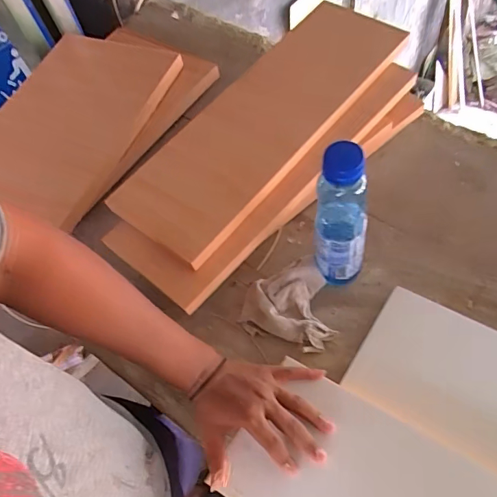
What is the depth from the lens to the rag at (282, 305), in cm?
54.4
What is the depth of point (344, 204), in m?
0.459
